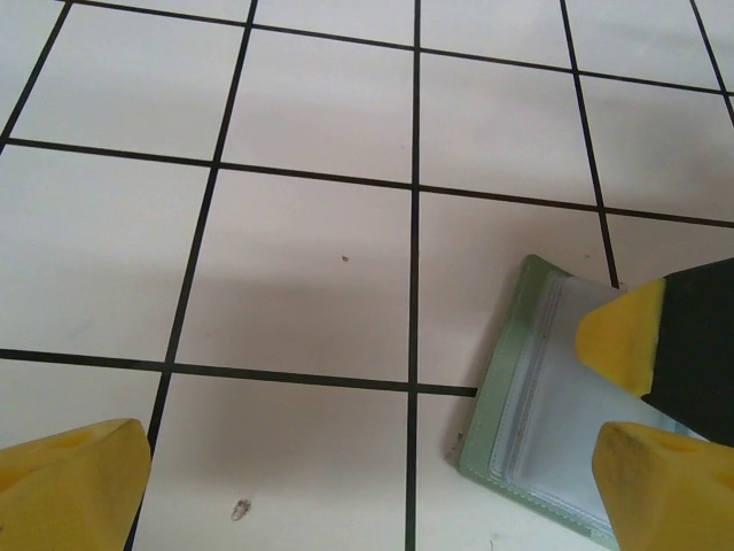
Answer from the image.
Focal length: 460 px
- What depth would a depth sensor at the camera report for the point at (403, 246) (centimetres)?
- 21.5 cm
- Guess how far the point at (86, 380) is from the lens. Report lengths in centimetres.
- 17.5 cm
- Find which of the point at (284, 278) and the point at (174, 507) lies farther from the camera.
- The point at (284, 278)
